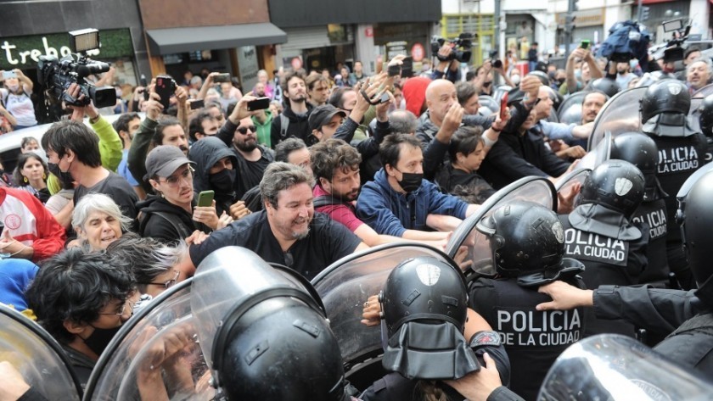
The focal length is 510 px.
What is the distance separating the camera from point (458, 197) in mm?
3732

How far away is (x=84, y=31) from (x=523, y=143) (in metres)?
3.77

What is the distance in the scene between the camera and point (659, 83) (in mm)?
4133

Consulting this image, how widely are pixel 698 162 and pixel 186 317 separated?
3.95m

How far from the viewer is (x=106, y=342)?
2066 millimetres

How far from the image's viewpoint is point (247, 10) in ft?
56.8

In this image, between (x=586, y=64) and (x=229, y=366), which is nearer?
(x=229, y=366)

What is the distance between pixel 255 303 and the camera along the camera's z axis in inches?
51.7

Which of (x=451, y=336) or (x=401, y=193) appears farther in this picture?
(x=401, y=193)

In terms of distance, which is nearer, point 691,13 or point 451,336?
point 451,336

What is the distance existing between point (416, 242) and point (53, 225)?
8.73ft

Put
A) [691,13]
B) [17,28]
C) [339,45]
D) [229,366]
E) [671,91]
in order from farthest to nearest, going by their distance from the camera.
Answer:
[691,13]
[339,45]
[17,28]
[671,91]
[229,366]

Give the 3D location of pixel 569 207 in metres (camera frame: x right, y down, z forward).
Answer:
(1.45, 0.05, 3.47)

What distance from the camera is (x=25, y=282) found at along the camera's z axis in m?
2.42

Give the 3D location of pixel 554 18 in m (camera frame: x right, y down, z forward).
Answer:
(11.71, -10.78, 30.06)

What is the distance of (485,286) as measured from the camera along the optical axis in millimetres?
2217

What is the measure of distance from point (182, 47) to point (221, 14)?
221 centimetres

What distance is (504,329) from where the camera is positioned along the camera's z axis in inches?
84.7

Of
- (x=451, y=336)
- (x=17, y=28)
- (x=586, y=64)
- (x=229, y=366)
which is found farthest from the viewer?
(x=17, y=28)

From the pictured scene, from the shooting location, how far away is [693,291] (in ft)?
6.02

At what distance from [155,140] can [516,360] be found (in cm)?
328

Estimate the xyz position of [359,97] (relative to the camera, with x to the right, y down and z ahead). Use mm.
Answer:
(24, -842, 4137)

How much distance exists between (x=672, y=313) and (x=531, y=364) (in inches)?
23.5
